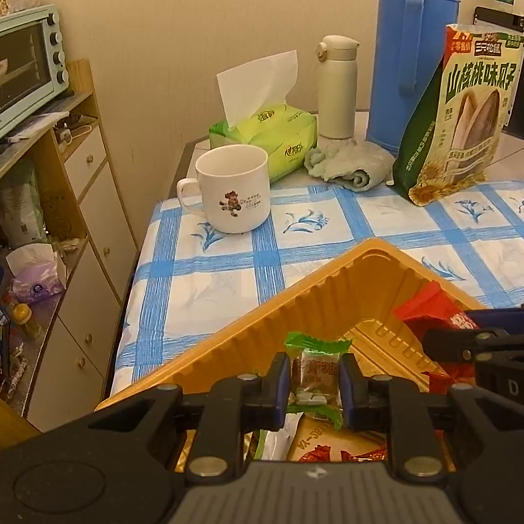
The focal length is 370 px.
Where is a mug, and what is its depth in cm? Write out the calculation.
Location: (231, 208)
Opposite edges: (176, 192), (269, 187)
Span in the image = sqrt((269 - 176)^2 + (192 - 187)^2) = 93 px
True span ≈ 10.5 cm
Depth = focal length * true span / span in the image = 370 * 10.5 / 93 = 41.8 cm
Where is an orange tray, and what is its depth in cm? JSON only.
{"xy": [349, 299], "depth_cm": 31.3}
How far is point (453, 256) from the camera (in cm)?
40.9
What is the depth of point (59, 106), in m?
0.770
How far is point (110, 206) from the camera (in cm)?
109.2
